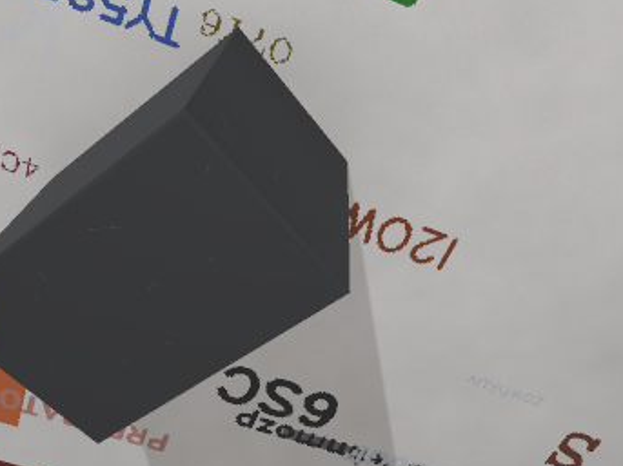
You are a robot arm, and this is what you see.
the box seen at x=169, y=245 distance to camera: 13.0 cm
depth at the spot at x=6, y=298: 13.9 cm
real distance the box seen at x=169, y=245 to the spot at x=449, y=323: 12.7 cm
spatial distance the spot at x=405, y=338 to the spot at x=235, y=398: 7.1 cm
viewer distance to the spot at x=405, y=338: 23.0 cm
Distance (the spot at x=378, y=135, the spot at x=273, y=35): 4.3 cm
camera-to-spot at x=449, y=323 distance: 22.6 cm
